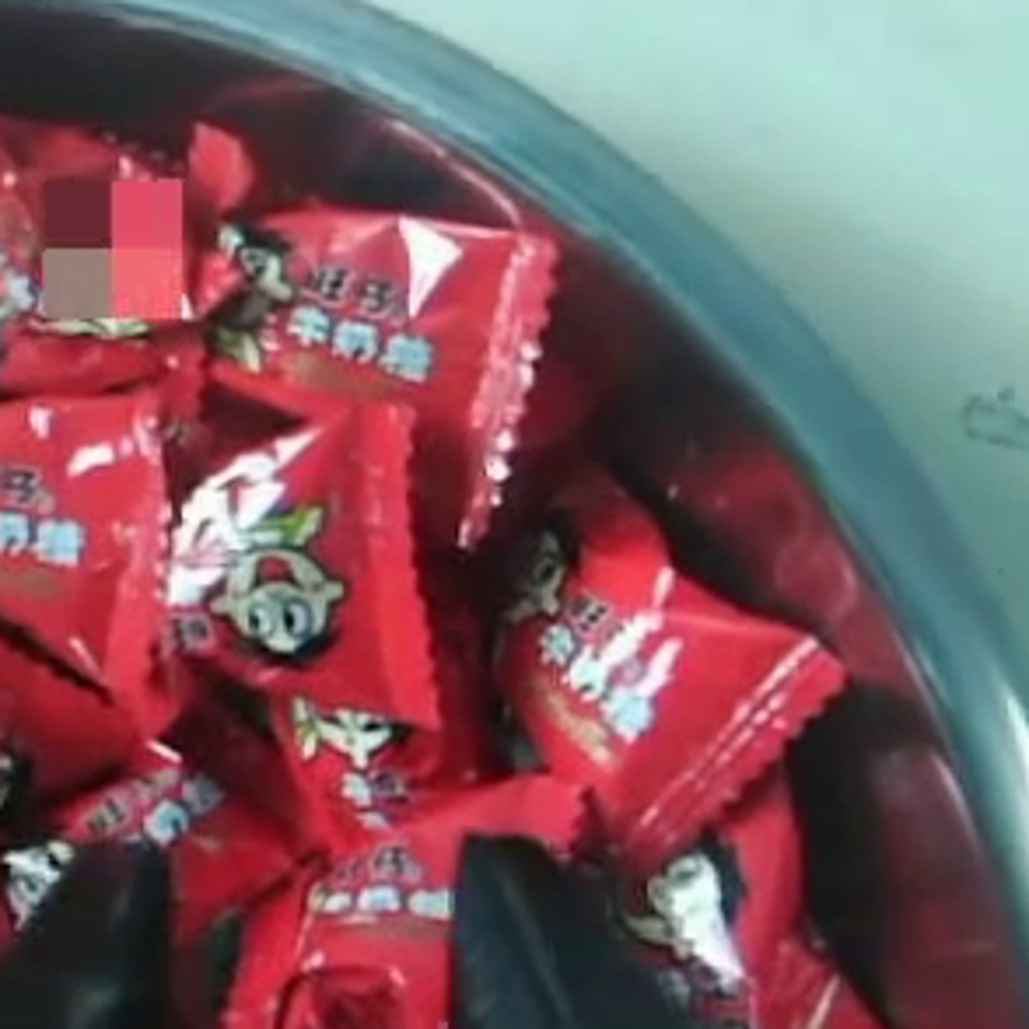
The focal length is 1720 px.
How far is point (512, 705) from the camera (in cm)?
17.3
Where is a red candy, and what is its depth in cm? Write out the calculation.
Location: (656, 694)
Edge pixels: (520, 574), (754, 779)
Apparent span = sqrt((754 - 520)**2 + (779 - 574)**2) = 311 px
Real span ~ 3.0 cm
Depth = focal length * real span / apparent span = 1720 * 3.0 / 311 = 16.6 cm
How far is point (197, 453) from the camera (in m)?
0.17
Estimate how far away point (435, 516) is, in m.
0.16
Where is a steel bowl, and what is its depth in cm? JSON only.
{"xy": [960, 897], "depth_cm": 15.0}
